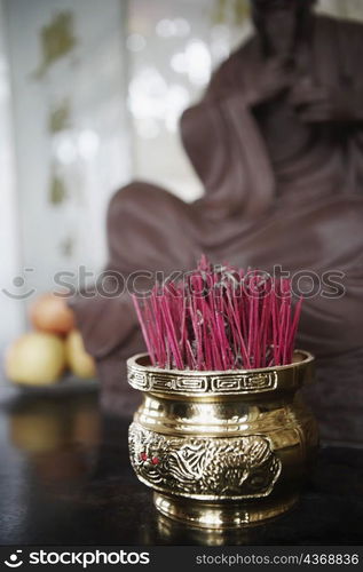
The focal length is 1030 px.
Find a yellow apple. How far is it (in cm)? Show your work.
Position in the image: (36, 359)
Opposite edges: (6, 368), (63, 350)
Apparent size = sqrt((63 - 6)^2 + (368 - 350)^2) = 60 px
Physical size ≈ 7.2 cm
Depth = focal length * physical size / apparent size = 1030 * 7.2 / 60 = 123.6 cm
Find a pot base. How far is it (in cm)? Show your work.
Position in the image: (221, 511)
Opposite edges: (158, 510), (291, 508)
Apparent size = sqrt((291 - 158)^2 + (510 - 508)^2) = 133 px
Physical size ≈ 9.4 cm
Depth = focal length * physical size / apparent size = 1030 * 9.4 / 133 = 72.8 cm
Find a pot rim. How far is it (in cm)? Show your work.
Position in the image: (219, 376)
Opposite edges: (129, 379), (310, 374)
Apparent size = sqrt((310 - 129)^2 + (379 - 374)^2) = 181 px
Physical size ≈ 12.5 cm
Depth = focal length * physical size / apparent size = 1030 * 12.5 / 181 = 71.1 cm
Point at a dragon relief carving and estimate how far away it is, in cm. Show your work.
Position in the image: (204, 463)
Opposite edges: (131, 454), (279, 471)
Apparent size = sqrt((279 - 131)^2 + (471 - 454)^2) = 149 px
Physical size ≈ 10.3 cm
Depth = focal length * physical size / apparent size = 1030 * 10.3 / 149 = 71.2 cm
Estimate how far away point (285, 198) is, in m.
1.058
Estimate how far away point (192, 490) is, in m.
0.711
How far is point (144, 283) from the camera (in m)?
1.047
